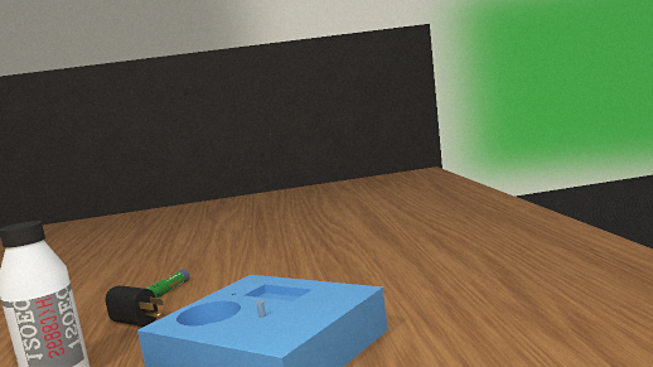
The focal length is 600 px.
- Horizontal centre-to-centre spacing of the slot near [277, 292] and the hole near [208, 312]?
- Roughly 2.4 inches
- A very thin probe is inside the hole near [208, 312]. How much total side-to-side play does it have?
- Roughly 2.0 inches
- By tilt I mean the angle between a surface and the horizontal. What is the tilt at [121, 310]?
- Roughly 90°
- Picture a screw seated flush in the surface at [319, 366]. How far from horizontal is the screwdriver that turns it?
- Roughly 0°
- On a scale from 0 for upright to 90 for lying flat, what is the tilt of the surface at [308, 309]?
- Roughly 90°
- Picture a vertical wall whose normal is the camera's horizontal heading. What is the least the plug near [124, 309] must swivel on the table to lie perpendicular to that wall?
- Roughly 55°
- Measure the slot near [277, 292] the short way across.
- Roughly 1.1 inches
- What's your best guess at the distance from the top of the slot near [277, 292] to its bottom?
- Roughly 0.3 inches
